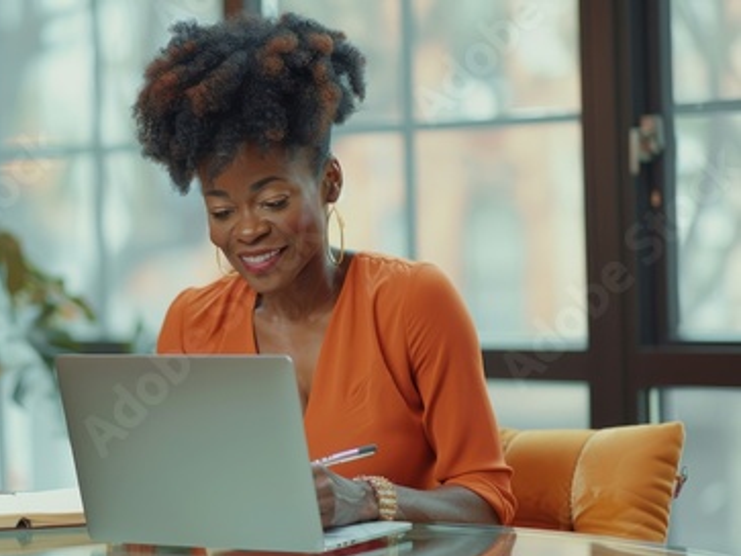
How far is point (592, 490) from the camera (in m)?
2.477
